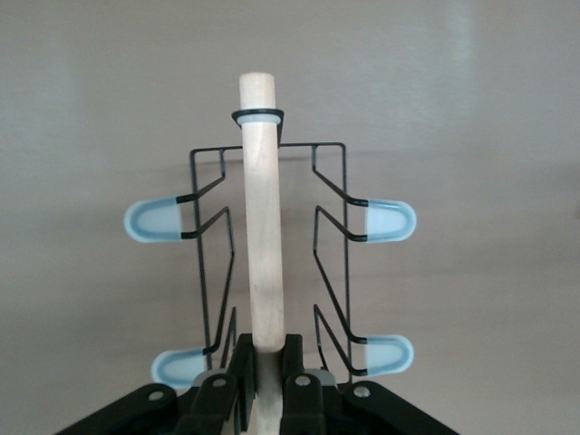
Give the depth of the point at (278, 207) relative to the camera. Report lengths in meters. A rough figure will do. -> Depth: 0.14 meters.
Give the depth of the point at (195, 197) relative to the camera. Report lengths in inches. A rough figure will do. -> Looks like 13 inches.
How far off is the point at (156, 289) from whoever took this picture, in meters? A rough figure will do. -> 0.42 meters.
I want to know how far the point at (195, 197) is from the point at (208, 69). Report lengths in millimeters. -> 148 millimeters or so.
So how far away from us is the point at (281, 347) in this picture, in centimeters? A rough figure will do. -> About 14 centimeters from the camera.
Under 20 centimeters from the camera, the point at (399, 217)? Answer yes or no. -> Yes
